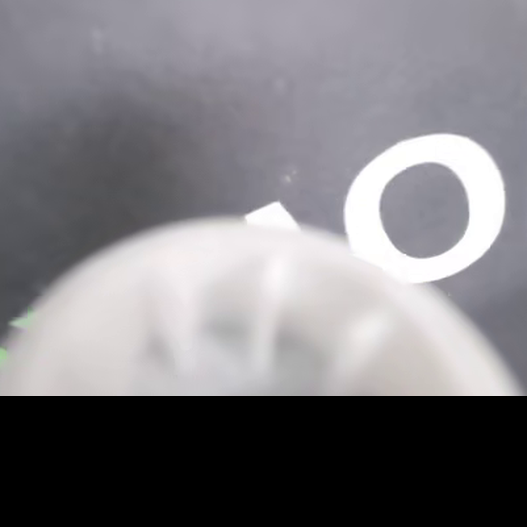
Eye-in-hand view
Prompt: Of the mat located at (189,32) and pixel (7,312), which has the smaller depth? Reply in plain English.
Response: That would be the mat located at (189,32).

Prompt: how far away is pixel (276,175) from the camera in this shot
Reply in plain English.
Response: Estimated at 10.9 centimeters.

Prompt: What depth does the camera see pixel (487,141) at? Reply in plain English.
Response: Pixel (487,141) sits about 11.2 centimeters away.

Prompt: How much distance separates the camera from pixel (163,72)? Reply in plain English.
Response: Depth: 9.6 centimeters.

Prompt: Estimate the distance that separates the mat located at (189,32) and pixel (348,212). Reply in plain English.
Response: It's about 5.7 centimeters.

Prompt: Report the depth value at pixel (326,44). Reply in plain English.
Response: Somewhere near 9.8 centimeters.

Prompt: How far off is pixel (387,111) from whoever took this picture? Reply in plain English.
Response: Estimated at 10.6 centimeters.

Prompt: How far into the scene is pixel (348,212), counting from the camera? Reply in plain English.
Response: Roughly 11.6 centimeters from the viewpoint.

